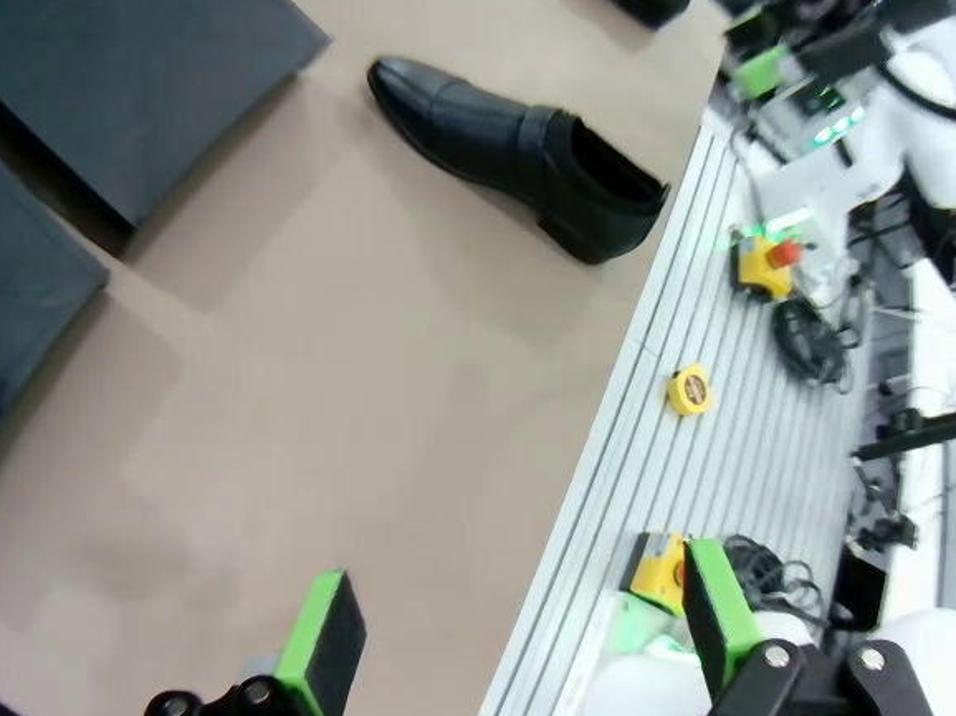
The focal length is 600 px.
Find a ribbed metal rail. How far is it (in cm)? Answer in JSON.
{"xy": [642, 473], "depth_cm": 69.5}
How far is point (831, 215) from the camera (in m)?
0.838
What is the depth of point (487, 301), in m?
0.472
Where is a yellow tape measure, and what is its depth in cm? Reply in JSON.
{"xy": [690, 389], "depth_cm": 73.2}
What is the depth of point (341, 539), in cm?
37.9
